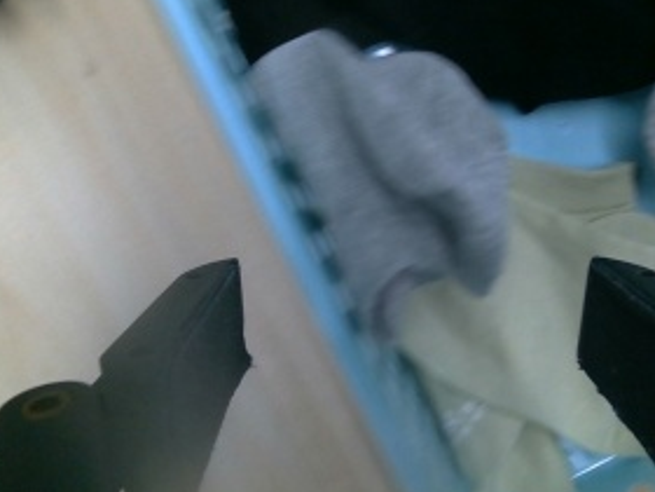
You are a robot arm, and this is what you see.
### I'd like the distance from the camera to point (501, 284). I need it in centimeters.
19.0 centimetres

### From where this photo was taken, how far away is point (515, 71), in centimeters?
18.2 centimetres

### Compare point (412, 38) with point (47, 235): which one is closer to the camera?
point (412, 38)

